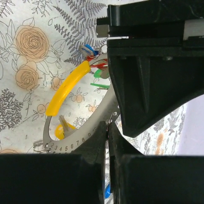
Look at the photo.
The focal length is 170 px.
**How far from the camera would you say the yellow sleeve at (69, 86) is?**
17.3 cm

**please estimate depth for the spot at (34, 6)**
19.2 cm

**Where along the depth axis is the spot at (132, 75), counting from the camera?**
11.8 cm

**How far do you reckon the yellow sleeve at (69, 86) is from the spot at (61, 56)?**
7.1 cm

**Tell me the distance between the camera and the spot at (188, 55).**
8.0 cm

